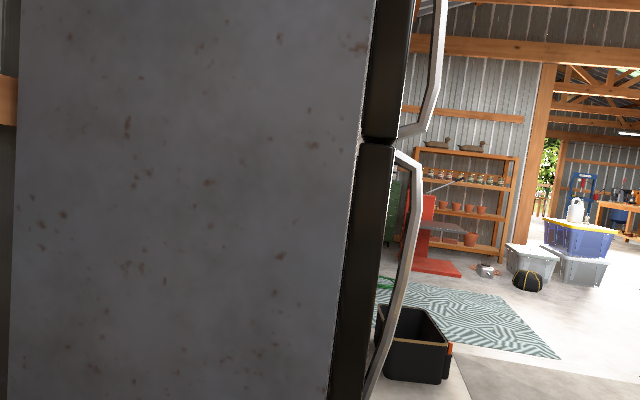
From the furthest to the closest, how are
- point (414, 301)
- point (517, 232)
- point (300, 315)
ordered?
point (517, 232) → point (414, 301) → point (300, 315)

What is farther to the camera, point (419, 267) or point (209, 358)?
point (419, 267)

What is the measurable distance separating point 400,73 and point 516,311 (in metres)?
3.155

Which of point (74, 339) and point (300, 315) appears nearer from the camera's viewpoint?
point (300, 315)

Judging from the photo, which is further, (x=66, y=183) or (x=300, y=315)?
(x=66, y=183)

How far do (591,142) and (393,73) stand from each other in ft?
42.457

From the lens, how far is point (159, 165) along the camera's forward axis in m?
0.744

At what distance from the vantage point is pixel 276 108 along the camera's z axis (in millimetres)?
702

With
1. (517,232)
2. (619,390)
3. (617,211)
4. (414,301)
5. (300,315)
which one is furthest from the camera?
(617,211)

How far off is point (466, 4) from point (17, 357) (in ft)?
19.601

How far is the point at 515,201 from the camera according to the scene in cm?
534.9

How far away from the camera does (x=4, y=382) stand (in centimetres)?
92.3

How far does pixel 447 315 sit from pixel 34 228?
2746 millimetres

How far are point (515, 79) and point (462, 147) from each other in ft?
4.120

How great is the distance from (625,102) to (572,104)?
341.9cm

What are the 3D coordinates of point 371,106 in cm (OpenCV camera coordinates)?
(9.2, -16.7, 67.7)

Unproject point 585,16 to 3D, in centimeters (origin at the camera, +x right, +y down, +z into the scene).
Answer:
(351.6, -243.0, 503.2)

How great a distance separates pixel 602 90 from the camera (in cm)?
647.7

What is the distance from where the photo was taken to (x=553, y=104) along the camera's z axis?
8.065 metres

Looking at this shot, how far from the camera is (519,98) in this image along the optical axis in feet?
17.160

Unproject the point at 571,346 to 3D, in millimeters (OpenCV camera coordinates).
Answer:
(1721, 1003, 2600)

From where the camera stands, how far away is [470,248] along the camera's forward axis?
5.016 metres

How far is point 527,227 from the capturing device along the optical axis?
17.570 feet
